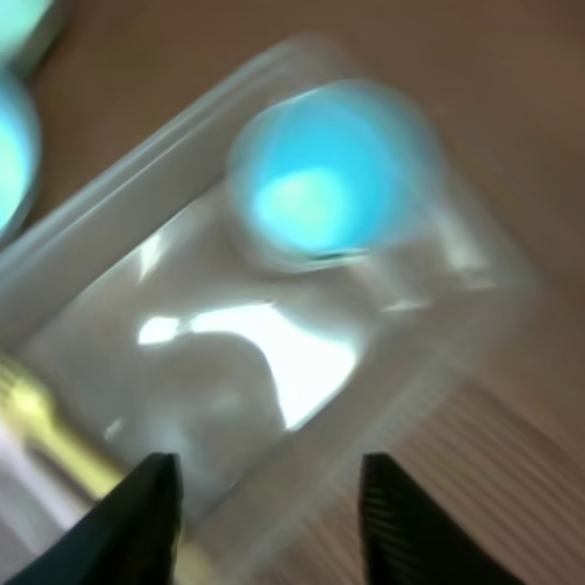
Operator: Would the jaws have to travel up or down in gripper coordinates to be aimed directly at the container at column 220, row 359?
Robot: down
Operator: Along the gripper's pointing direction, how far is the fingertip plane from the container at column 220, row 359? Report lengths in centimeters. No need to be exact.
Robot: around 24 cm
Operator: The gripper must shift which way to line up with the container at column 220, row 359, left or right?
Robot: left
